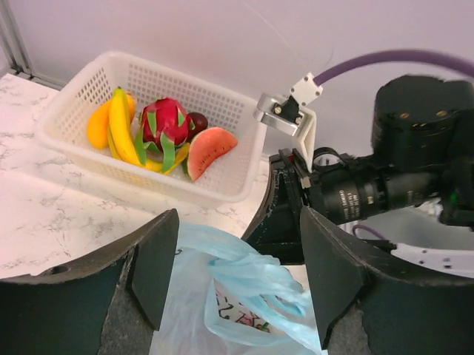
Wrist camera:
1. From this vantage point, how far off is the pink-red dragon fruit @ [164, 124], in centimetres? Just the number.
51.6
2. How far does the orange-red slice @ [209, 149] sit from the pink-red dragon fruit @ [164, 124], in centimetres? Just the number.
11.1
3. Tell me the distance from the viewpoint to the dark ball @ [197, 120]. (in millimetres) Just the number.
595
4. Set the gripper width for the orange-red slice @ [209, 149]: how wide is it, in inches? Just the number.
2.6
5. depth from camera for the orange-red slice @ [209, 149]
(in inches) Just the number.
23.3
